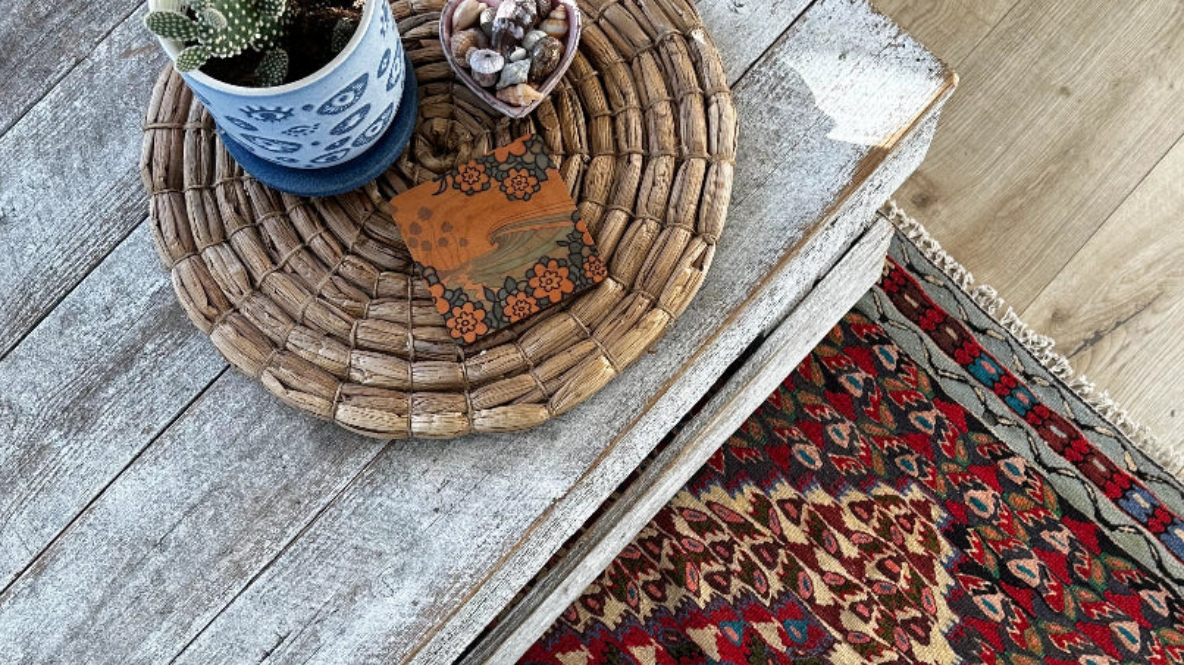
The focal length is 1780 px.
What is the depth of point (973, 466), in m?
1.51
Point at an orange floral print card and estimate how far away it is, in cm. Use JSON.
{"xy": [497, 240], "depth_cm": 106.8}
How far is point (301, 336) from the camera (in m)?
1.07
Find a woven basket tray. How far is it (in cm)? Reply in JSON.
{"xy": [350, 245], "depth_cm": 107.9}
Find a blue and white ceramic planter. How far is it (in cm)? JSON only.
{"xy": [325, 100], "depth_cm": 97.2}
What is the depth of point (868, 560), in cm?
150.9
